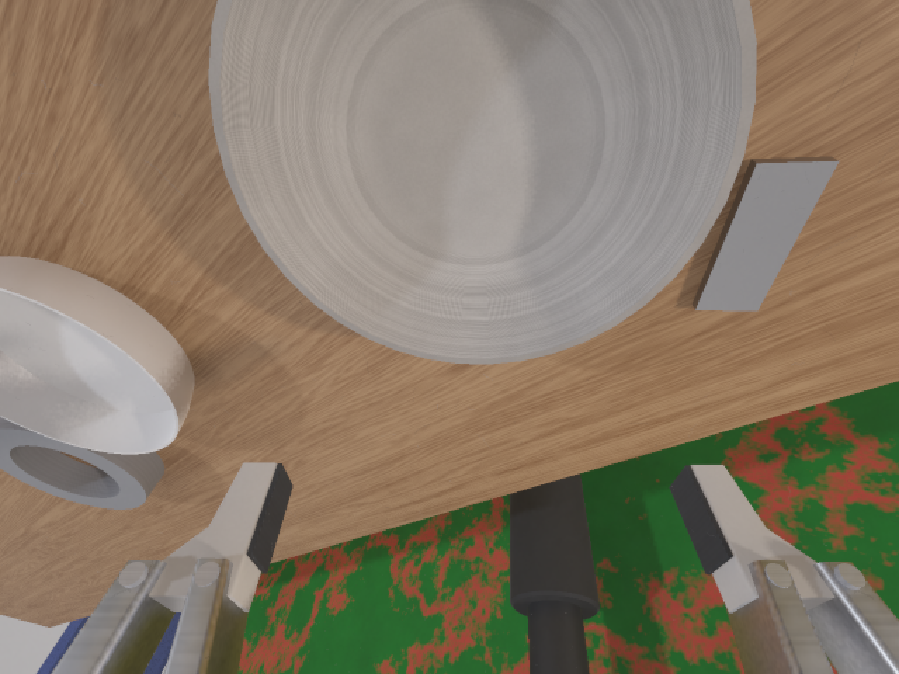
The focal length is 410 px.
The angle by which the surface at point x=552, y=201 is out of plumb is 90°.
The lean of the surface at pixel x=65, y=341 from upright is 90°.
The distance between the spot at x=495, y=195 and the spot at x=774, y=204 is 10.1 centimeters.
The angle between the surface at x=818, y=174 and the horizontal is 0°.
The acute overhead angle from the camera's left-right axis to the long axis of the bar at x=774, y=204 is 86°.
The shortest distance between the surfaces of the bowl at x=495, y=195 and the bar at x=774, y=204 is 3.4 centimeters.
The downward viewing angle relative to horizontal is 48°.
